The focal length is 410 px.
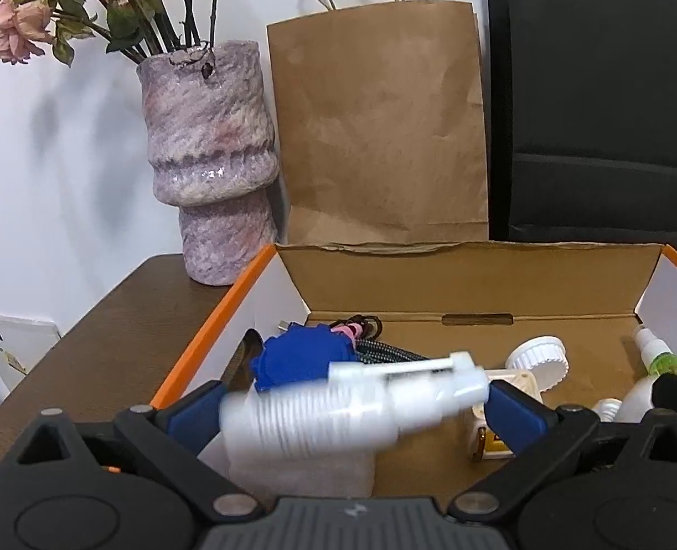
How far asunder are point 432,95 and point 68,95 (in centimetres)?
51.4

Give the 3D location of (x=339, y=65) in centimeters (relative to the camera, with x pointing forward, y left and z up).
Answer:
(35.8, 0.1, 20.0)

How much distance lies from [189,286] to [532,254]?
34.6cm

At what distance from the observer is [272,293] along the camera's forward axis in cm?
29.9

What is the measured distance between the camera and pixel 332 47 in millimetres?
354

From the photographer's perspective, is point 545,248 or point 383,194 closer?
point 545,248

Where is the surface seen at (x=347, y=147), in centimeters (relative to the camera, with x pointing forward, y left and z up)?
(38.4, -0.8, 12.2)

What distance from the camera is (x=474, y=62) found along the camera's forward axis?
0.334 meters

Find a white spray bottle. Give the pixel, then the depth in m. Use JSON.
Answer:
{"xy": [360, 400], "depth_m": 0.127}

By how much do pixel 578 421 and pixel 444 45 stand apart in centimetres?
35.0

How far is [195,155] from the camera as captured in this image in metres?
0.346

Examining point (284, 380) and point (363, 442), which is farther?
point (284, 380)

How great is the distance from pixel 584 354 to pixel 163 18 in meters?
0.450

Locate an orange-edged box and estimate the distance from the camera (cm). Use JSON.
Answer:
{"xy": [205, 334], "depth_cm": 21.6}

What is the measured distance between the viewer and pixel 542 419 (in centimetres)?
9.7

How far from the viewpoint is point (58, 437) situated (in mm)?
72

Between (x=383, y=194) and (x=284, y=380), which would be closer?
(x=284, y=380)

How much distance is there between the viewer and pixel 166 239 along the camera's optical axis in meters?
0.548

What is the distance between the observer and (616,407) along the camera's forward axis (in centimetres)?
19.1
